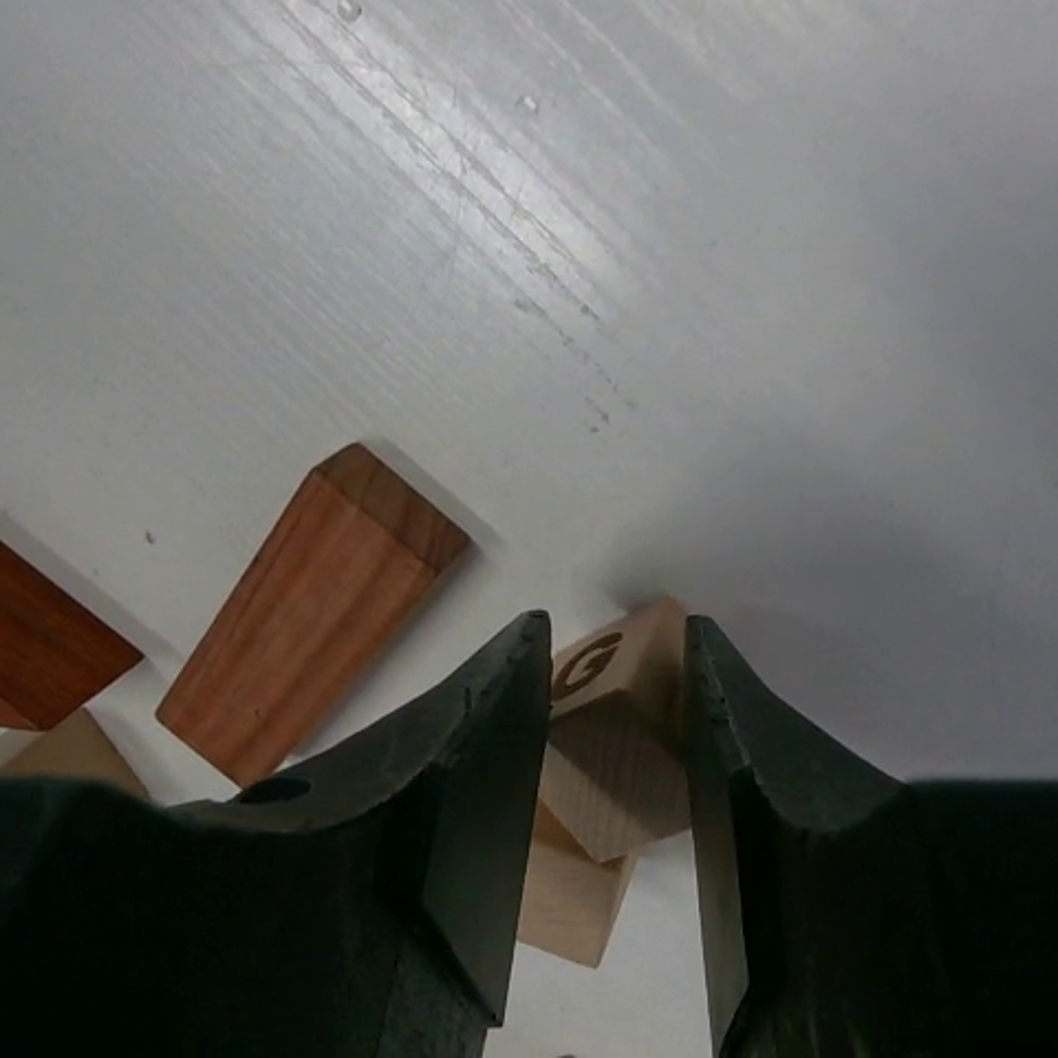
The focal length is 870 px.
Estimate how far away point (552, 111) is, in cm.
12.9
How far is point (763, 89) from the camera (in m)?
0.120
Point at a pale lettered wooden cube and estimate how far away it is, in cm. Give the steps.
Position in the image: (611, 781)
Endpoints: (610, 625), (616, 857)
Apparent size = √((616 - 610)² + (857 - 625)²) = 232 px
True size ≈ 4.1 cm
Depth = focal length × true size / apparent size = 870 × 4.1 / 232 = 15.4 cm
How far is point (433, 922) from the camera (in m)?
0.077
